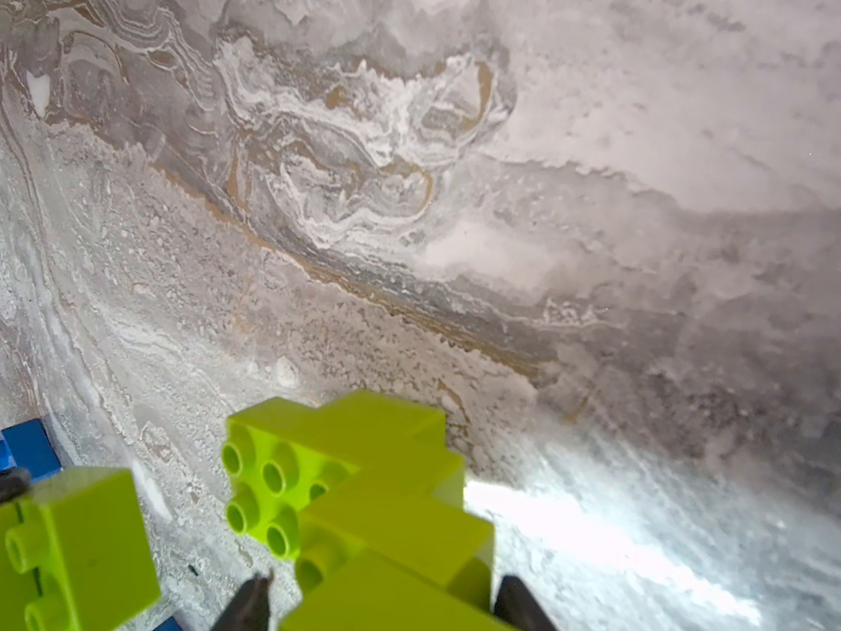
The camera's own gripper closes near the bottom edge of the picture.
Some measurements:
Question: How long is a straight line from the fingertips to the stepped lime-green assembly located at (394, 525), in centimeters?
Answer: 1.6 cm

